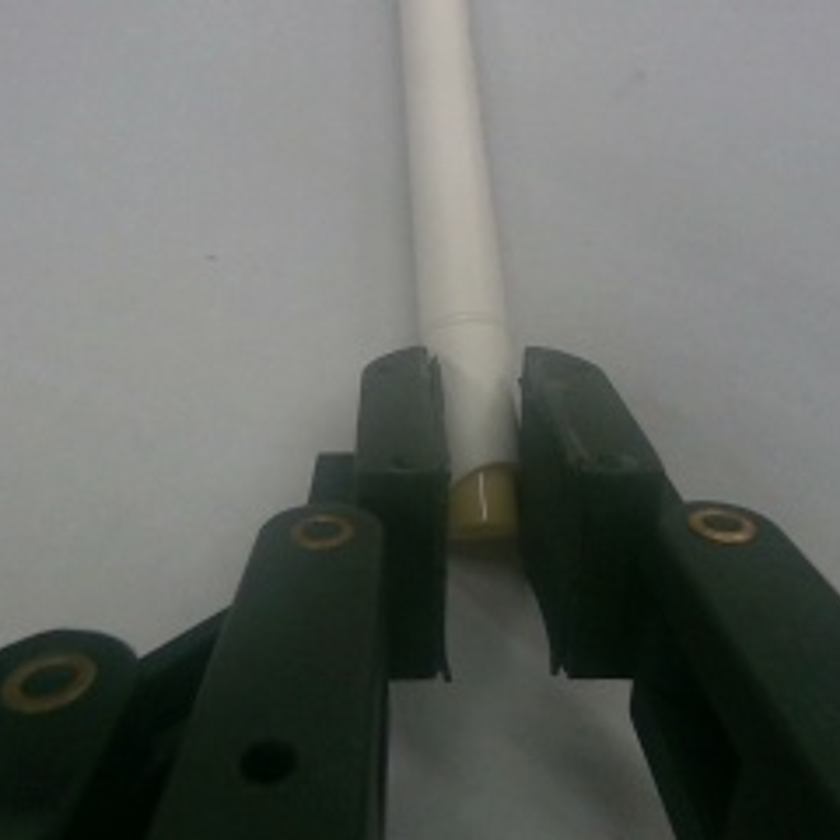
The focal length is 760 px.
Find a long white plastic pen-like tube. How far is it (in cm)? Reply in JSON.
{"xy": [456, 253], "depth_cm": 10.9}
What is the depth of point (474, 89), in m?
0.132
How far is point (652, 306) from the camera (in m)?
0.120
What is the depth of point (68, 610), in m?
0.103
